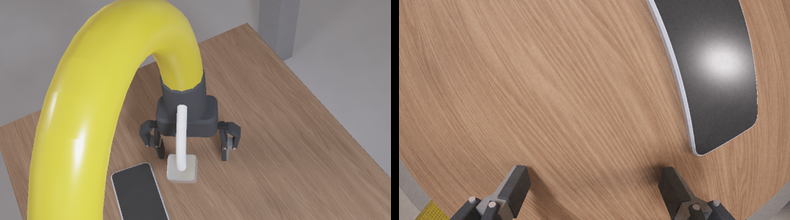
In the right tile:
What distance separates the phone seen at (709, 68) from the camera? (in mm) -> I'd say 89 mm.
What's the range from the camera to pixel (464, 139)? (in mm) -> The camera is 116 mm from pixel (464, 139).
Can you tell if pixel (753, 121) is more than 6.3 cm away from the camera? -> Yes
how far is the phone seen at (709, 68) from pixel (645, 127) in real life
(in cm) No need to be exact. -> Roughly 6 cm.
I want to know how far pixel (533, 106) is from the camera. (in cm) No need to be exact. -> Close to 11 cm.
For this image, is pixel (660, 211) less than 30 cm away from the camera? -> Yes
